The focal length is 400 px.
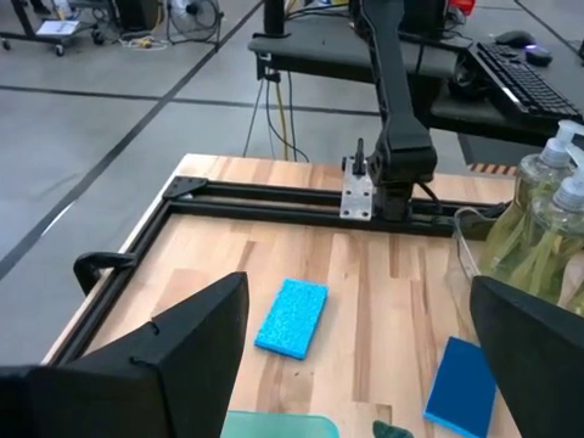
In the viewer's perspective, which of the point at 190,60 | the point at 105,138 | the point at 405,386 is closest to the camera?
the point at 405,386

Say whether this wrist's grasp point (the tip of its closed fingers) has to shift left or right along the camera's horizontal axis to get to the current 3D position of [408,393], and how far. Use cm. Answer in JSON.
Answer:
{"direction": "right", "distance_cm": 10.8}

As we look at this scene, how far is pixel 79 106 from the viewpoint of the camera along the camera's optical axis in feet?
9.125

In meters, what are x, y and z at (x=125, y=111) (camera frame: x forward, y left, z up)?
(2.740, 1.101, 0.719)

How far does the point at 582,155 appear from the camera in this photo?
32.2 cm

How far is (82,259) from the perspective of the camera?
21.36 inches

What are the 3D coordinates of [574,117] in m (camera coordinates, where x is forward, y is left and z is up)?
(0.706, -0.544, 0.196)

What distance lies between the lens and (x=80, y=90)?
297.6 centimetres

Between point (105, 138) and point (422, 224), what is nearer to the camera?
point (422, 224)

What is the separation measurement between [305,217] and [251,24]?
154.88 inches

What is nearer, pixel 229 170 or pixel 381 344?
pixel 381 344

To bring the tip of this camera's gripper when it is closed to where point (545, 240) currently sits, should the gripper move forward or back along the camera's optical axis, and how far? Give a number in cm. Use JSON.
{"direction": "forward", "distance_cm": 25.1}

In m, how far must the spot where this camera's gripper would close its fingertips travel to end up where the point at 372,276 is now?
0.454

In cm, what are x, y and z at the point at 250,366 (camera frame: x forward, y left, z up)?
(45.2, 4.7, -16.9)

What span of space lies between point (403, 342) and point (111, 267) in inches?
15.53

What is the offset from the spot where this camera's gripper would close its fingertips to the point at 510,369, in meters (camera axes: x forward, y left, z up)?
(-0.025, -0.028, -0.013)

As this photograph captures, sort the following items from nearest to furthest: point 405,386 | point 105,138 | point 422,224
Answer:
1. point 405,386
2. point 422,224
3. point 105,138

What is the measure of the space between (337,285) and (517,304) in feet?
1.524

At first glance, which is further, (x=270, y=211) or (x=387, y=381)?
(x=270, y=211)

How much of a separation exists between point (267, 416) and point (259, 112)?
247.4 centimetres

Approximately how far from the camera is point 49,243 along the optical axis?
1793mm

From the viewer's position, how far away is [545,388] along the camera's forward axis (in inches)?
2.79

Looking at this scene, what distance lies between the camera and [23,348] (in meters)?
1.410

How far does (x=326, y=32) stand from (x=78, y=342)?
0.810 metres

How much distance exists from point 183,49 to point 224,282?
12.982 feet

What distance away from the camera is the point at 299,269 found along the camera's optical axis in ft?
1.846

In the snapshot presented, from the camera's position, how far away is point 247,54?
355.4cm
